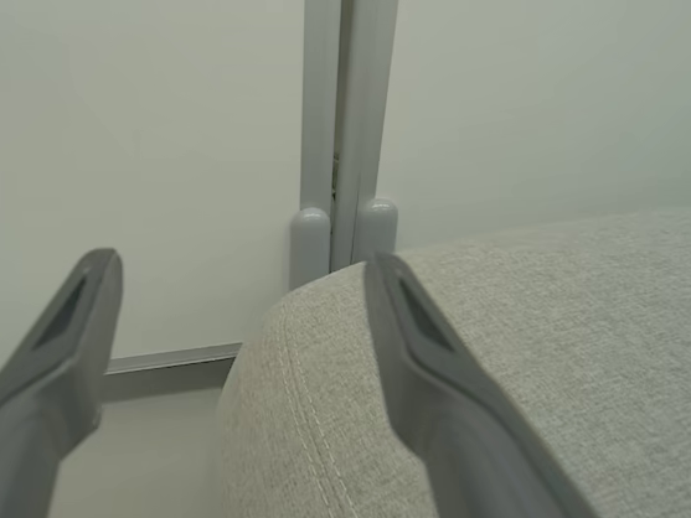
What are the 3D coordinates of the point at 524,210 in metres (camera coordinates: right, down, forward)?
(0.184, -0.052, 0.703)

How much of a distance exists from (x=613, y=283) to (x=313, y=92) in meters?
0.352

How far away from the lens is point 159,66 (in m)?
0.519

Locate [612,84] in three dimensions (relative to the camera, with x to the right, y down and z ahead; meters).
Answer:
(0.256, -0.170, 0.666)

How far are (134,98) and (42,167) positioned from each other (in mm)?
106

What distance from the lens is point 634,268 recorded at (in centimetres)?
31.3

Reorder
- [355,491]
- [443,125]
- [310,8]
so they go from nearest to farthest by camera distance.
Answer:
[355,491] → [310,8] → [443,125]

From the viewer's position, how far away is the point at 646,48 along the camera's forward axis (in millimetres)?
659

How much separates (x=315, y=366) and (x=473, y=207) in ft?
1.475

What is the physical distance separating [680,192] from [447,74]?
1.046 ft

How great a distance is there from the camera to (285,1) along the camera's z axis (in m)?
0.534

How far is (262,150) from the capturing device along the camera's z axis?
582 millimetres

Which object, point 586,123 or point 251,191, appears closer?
point 251,191

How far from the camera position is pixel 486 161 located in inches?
26.10

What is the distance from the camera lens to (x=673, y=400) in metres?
0.235

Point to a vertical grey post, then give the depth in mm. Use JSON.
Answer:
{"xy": [351, 83], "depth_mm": 583}

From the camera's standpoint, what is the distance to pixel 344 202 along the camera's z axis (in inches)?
24.62
